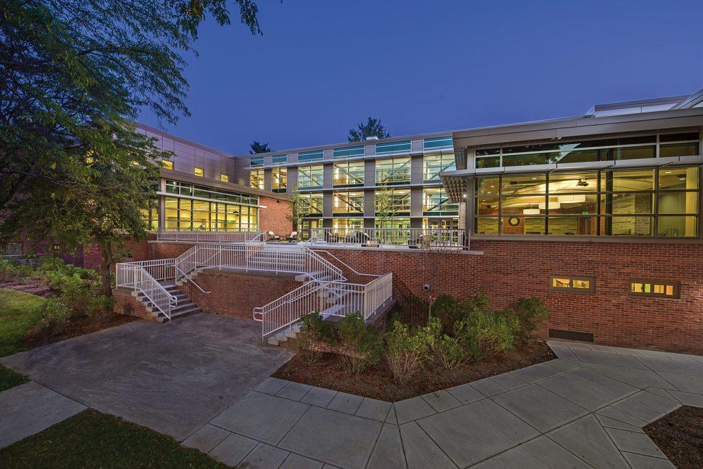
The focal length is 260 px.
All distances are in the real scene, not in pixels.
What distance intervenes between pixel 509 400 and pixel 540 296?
493 centimetres

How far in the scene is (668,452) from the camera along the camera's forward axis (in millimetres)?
3982

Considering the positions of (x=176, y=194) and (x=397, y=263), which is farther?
(x=176, y=194)

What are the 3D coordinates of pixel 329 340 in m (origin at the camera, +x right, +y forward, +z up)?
(-0.58, 6.88, -2.76)

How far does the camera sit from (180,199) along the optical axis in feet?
58.9

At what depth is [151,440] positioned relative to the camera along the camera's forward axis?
13.8 feet

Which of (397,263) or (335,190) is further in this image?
(335,190)

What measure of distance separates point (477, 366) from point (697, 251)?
765cm

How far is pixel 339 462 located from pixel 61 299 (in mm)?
13506

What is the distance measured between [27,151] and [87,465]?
619cm

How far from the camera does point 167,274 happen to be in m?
13.6

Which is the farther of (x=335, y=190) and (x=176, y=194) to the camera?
(x=335, y=190)

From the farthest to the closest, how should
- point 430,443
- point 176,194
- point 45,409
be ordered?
point 176,194 → point 45,409 → point 430,443

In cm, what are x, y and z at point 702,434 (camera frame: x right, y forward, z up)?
(576, 434, -328)

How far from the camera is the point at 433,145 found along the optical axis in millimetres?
27891

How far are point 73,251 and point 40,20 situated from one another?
335 inches

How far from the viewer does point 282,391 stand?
5.63 meters

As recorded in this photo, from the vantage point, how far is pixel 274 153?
3419cm

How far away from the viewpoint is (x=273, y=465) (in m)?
3.68

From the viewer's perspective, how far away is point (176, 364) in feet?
22.5

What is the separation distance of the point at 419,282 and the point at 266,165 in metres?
29.1

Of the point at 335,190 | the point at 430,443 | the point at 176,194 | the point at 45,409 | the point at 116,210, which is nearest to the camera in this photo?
the point at 430,443

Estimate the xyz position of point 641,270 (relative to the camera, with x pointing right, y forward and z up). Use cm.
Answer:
(890, 812, -111)
